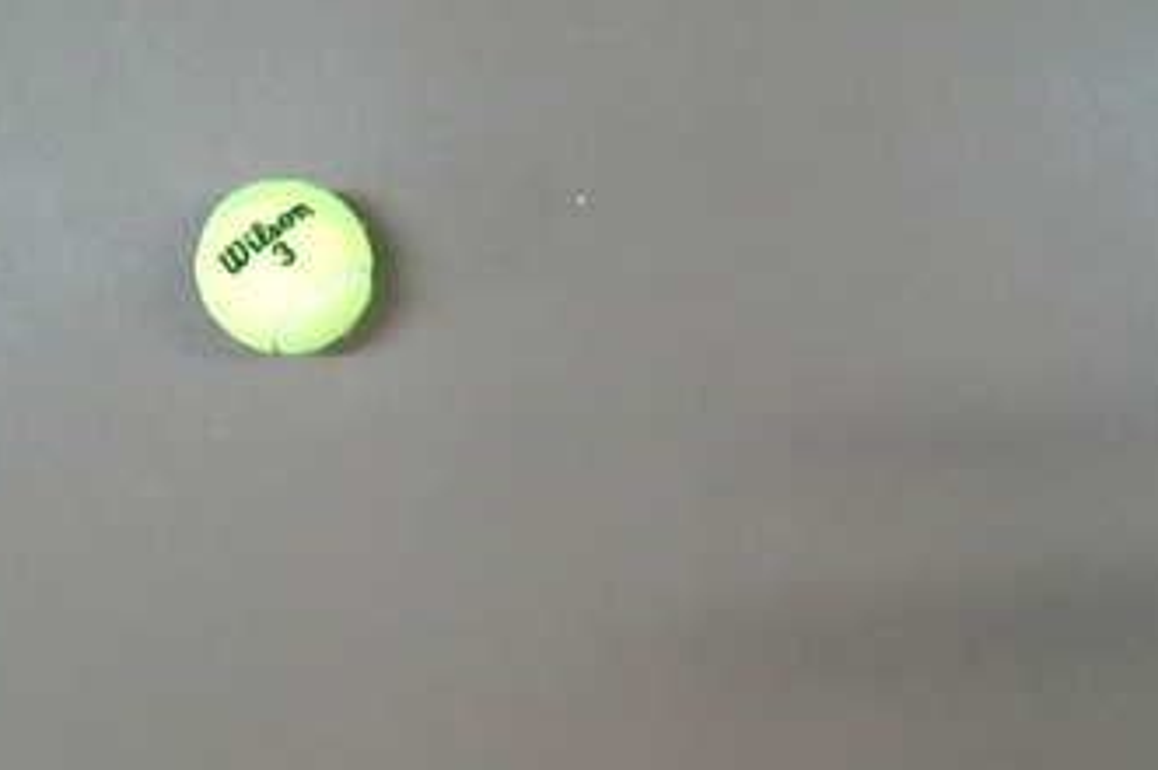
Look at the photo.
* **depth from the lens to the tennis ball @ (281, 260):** 20.3 inches
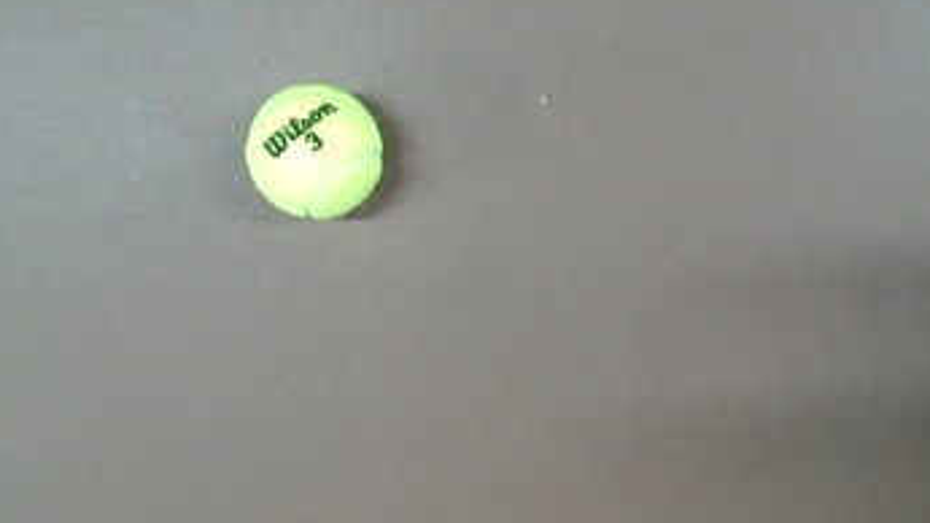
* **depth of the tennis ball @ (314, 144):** 20.3 inches
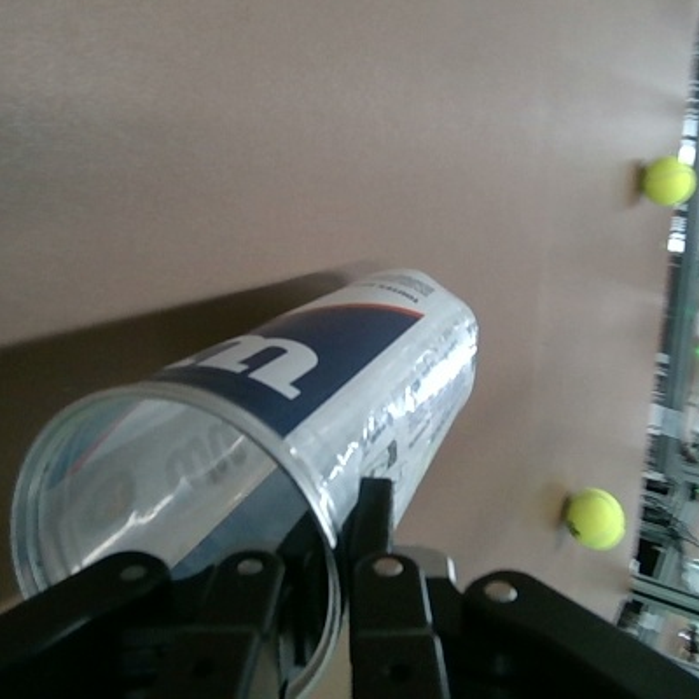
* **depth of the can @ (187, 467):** 7.7 inches
